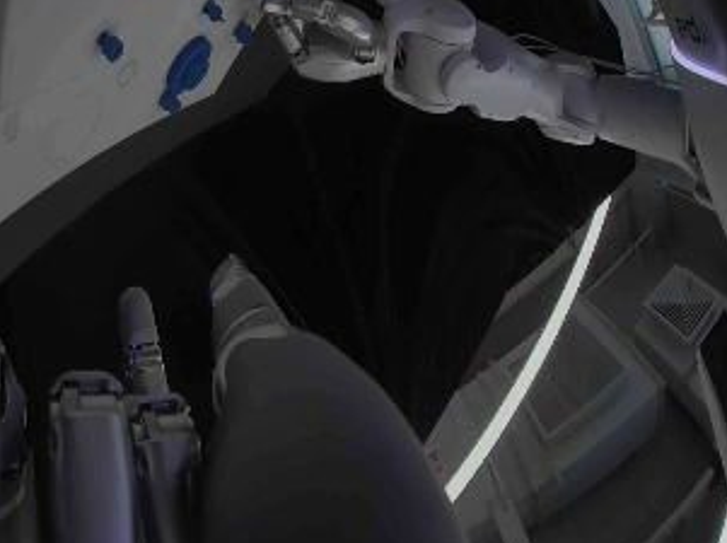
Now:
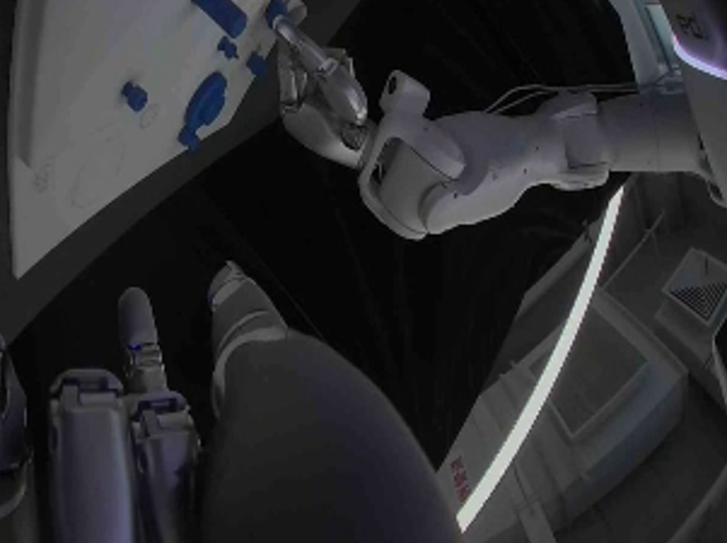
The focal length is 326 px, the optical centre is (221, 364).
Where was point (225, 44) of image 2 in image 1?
[211, 7]
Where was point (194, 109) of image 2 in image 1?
[176, 72]
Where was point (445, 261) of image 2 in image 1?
[428, 254]
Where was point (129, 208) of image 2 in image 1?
[106, 172]
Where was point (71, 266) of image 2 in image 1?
[44, 227]
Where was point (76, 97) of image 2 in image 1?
[48, 42]
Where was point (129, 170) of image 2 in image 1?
[106, 129]
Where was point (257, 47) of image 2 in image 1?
[245, 15]
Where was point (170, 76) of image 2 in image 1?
[150, 33]
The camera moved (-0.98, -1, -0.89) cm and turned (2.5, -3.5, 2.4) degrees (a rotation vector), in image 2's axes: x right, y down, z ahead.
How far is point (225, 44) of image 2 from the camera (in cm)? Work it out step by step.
In image 1: (211, 7)
Lens distortion: too large to triangulate
Depth: about 25.4 cm
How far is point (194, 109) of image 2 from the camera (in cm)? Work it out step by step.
In image 1: (176, 72)
Lens distortion: too large to triangulate
Depth: about 30.7 cm
